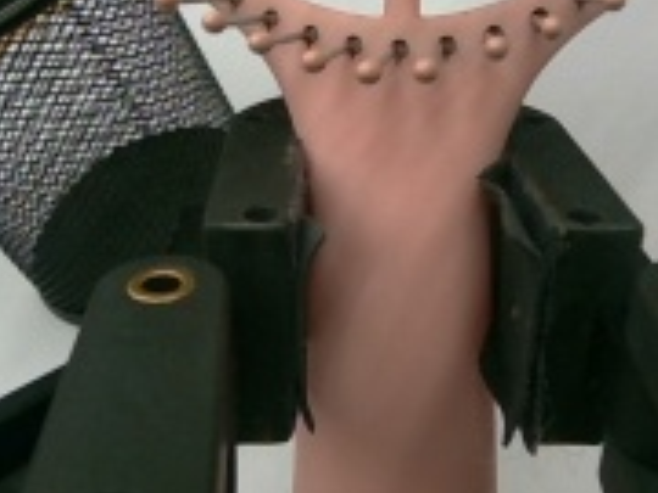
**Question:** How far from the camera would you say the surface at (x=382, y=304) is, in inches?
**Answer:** 3.7 inches.

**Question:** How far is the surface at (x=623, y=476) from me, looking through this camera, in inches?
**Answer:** 3.2 inches.

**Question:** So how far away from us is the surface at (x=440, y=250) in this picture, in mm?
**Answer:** 94 millimetres.

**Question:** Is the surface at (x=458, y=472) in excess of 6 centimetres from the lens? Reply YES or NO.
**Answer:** YES.

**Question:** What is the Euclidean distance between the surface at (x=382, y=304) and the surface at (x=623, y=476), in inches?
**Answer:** 1.2 inches.

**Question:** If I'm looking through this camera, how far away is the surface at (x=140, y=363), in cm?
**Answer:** 6.7 centimetres.

